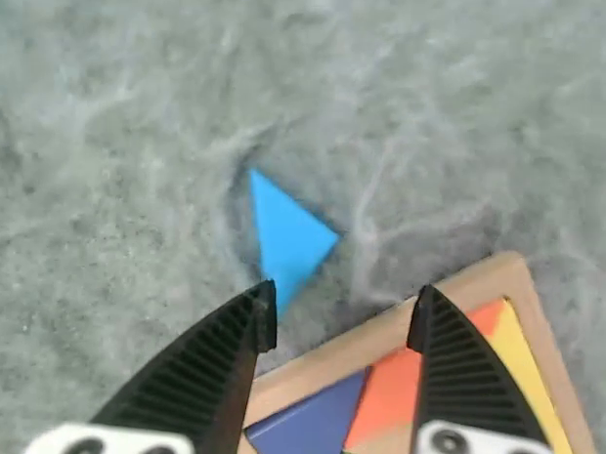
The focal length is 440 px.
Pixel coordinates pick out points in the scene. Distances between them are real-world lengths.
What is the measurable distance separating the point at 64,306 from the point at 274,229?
7.2 cm

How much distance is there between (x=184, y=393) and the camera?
86 millimetres

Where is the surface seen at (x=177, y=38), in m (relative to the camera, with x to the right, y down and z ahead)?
(-0.036, -0.054, 0.126)

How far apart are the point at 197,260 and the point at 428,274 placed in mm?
79

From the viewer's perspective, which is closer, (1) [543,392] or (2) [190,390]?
(2) [190,390]

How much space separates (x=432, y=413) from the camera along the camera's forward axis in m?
0.082

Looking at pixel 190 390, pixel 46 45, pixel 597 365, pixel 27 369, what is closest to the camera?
pixel 190 390

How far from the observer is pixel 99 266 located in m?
0.140

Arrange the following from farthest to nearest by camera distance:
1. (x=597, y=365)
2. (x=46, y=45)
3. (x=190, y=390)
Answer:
(x=597, y=365), (x=46, y=45), (x=190, y=390)

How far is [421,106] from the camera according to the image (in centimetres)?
13.8

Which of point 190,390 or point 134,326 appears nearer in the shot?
point 190,390

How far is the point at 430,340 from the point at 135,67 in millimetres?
108

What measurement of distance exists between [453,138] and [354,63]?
1.55 inches

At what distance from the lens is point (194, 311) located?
0.149m

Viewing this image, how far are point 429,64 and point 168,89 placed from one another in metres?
0.078

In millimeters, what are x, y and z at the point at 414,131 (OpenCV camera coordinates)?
(35, -30, 140)

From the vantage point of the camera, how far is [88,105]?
12.7 cm

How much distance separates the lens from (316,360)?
154mm

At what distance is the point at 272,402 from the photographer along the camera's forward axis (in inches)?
6.05

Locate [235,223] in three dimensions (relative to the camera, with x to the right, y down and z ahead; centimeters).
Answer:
(-2.2, -0.1, 14.2)

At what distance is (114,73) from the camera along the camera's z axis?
0.413ft

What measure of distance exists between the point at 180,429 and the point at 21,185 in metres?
0.094

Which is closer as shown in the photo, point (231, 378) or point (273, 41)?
point (231, 378)
